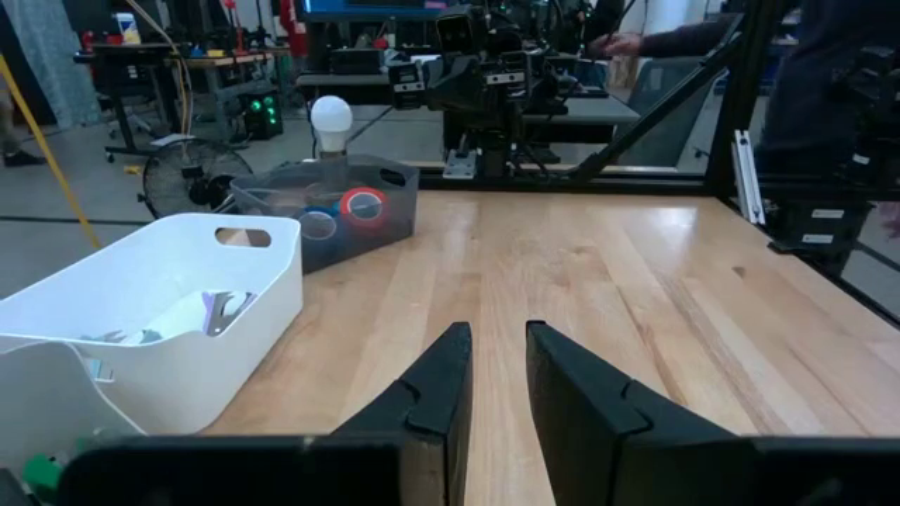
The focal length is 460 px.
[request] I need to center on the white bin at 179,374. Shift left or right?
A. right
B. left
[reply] B. left
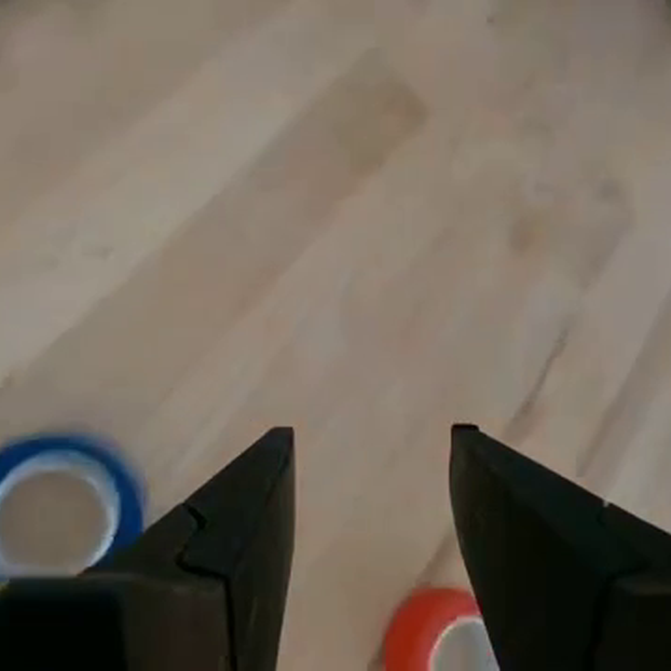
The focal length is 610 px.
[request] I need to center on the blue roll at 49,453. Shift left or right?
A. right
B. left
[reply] B. left
